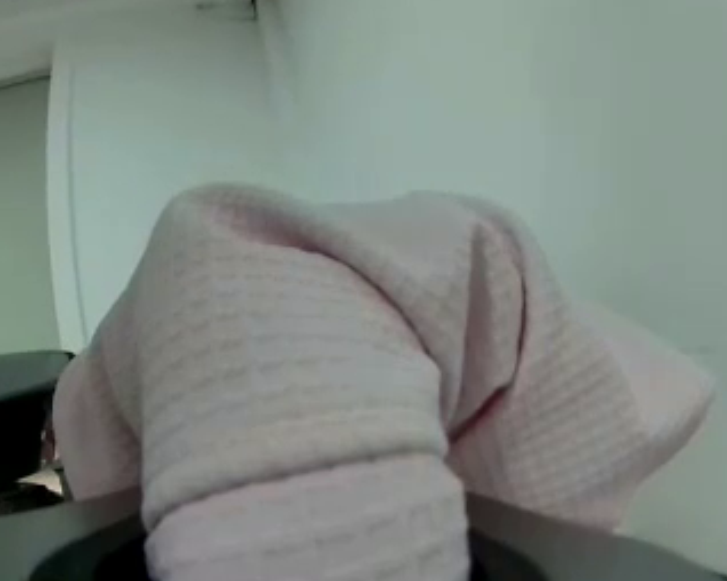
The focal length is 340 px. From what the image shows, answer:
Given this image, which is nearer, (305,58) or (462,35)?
(462,35)

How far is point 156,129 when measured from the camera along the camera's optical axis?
1.171 m

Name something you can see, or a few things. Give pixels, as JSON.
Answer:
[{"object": "cloth", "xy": [330, 419]}]

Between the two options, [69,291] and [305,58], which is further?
[305,58]

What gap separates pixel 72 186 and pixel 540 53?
1472 millimetres

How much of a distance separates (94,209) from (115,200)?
0.286 feet

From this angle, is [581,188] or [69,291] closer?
[581,188]

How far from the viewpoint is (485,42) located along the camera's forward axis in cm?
55.4

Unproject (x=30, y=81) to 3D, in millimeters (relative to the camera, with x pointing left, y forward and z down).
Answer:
(1552, 1068, -1086)

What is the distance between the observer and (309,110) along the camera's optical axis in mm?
1244

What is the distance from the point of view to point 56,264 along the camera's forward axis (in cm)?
94.1

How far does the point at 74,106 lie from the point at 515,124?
5.169 ft

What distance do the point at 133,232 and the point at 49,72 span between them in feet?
3.564

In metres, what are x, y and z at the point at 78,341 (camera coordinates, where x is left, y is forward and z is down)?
(0.988, 0.945, 0.174)

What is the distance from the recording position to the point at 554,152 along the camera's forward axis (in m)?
0.502

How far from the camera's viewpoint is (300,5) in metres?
1.149

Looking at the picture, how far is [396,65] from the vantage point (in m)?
0.781

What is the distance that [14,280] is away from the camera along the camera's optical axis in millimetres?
981
